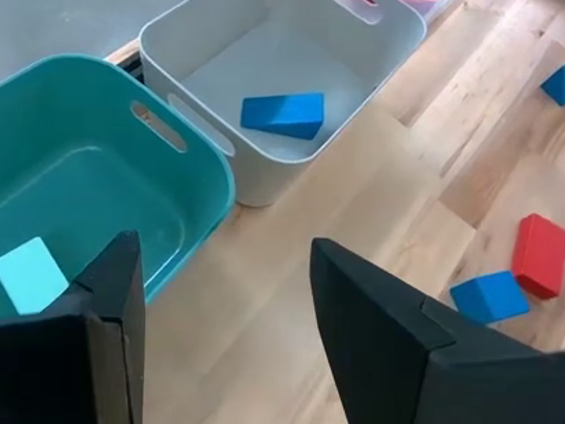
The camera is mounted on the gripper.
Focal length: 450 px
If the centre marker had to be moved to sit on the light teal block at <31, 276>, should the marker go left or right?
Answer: left
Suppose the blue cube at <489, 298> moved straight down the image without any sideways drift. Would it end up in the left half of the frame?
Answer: no
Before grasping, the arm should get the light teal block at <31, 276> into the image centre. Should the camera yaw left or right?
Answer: left
